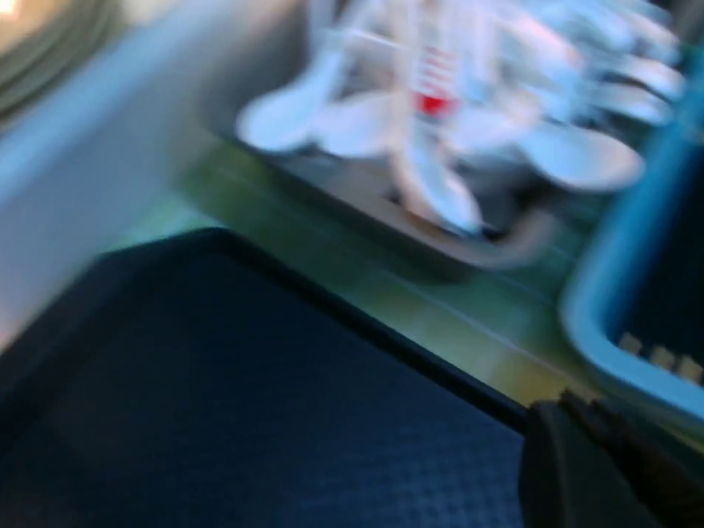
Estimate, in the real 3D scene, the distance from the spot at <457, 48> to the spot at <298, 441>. ~245 mm
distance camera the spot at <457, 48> ~381 mm
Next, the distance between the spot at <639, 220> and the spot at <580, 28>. ~124 mm
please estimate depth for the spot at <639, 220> ~359 mm
